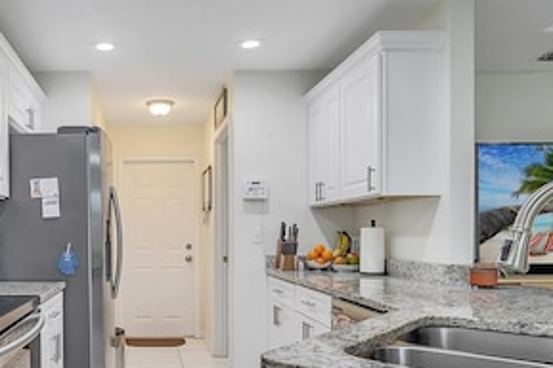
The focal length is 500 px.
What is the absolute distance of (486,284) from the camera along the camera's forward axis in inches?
113

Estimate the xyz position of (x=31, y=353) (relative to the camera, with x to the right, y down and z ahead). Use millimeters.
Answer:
(-972, 681, 1795)

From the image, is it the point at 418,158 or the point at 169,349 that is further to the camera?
the point at 169,349

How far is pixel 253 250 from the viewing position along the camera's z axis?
4036 millimetres

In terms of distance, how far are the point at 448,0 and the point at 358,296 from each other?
1730 millimetres

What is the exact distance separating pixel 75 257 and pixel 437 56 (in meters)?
2.34

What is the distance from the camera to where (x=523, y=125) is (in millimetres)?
4823

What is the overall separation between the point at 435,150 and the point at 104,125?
321 cm

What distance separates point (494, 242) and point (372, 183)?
1.41m

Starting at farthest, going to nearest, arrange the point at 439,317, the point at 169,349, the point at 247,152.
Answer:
the point at 169,349 → the point at 247,152 → the point at 439,317

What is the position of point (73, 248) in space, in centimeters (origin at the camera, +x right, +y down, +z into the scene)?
(-115, 36, 264)

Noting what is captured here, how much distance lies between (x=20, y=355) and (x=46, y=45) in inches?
92.4

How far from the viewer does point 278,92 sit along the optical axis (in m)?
4.22

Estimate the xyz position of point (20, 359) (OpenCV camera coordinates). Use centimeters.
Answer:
(-90, 62, 158)

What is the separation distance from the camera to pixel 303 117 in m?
4.26

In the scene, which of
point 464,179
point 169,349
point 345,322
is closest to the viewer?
point 345,322

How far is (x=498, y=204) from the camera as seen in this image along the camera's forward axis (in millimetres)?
4168

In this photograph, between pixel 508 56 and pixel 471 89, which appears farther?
pixel 508 56

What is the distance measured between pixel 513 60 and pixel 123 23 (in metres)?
3.05

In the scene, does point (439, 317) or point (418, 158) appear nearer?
point (439, 317)

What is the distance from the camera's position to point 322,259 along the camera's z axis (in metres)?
3.82

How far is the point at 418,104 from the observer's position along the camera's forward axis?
3212 millimetres

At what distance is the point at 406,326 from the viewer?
5.19ft
